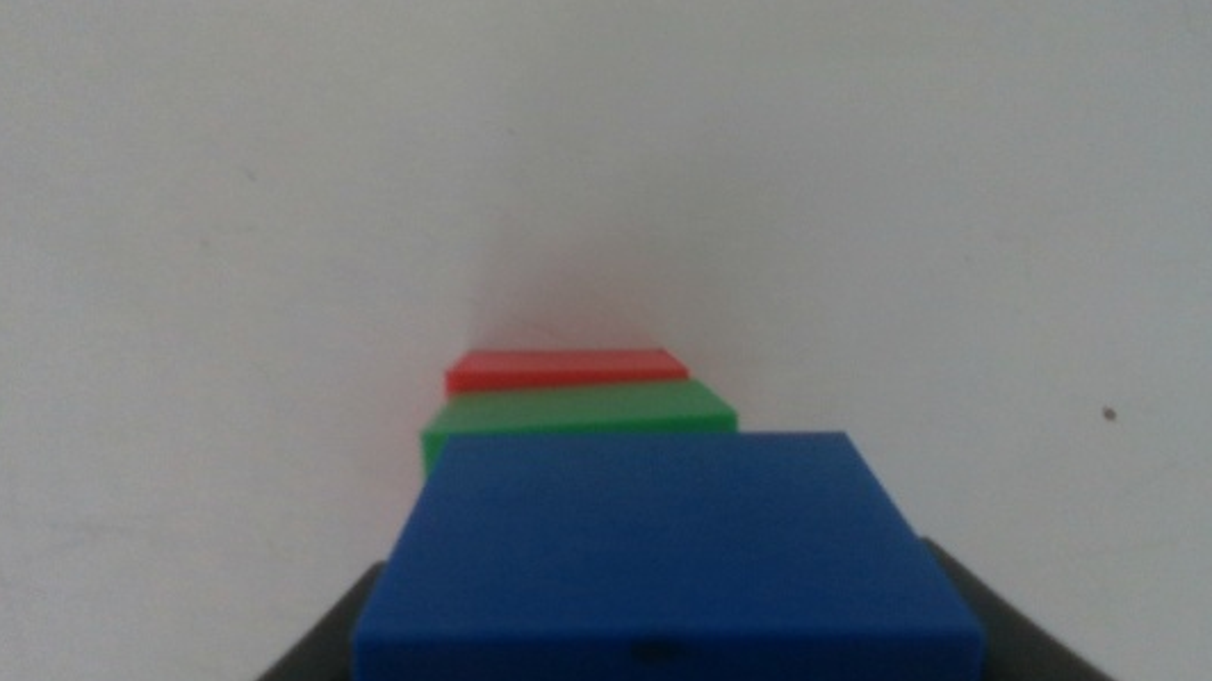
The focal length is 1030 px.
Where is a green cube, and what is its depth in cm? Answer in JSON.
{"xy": [623, 406], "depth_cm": 23.2}
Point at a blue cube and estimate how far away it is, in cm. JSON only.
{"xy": [664, 609], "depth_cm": 10.9}
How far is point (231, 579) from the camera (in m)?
0.253
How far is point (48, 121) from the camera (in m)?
0.241
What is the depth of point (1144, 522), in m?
0.267
